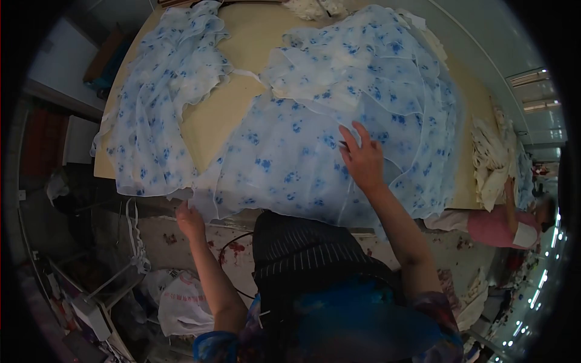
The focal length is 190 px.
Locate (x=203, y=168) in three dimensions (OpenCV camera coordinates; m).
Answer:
(-0.263, -0.062, 0.530)

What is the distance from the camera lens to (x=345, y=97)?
0.432 metres

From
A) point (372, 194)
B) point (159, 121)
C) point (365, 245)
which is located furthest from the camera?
point (365, 245)

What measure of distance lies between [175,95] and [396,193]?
2.614 feet

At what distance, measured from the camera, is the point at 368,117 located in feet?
1.397

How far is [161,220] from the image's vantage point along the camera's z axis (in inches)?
46.70

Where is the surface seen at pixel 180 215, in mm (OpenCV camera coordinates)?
(-297, 74, 449)

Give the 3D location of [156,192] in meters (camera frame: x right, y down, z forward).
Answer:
(-0.452, 0.013, 0.519)

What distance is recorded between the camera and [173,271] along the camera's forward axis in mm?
1167

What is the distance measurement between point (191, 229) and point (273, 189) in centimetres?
25.0

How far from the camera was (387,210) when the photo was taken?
366mm

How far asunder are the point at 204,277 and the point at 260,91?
0.588 meters

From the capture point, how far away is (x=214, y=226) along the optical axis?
1.256m

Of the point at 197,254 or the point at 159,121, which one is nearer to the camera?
the point at 197,254

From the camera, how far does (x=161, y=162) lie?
51.8 centimetres

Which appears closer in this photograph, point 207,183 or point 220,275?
point 220,275

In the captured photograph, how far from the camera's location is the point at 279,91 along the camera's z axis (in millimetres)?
510

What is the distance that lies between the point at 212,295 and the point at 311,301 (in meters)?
0.278

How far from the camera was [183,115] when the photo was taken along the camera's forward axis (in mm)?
530

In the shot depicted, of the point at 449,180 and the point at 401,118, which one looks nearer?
the point at 401,118

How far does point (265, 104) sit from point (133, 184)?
1.823 feet

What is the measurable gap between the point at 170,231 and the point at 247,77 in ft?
4.052

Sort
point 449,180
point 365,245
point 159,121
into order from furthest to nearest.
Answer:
point 365,245 → point 449,180 → point 159,121
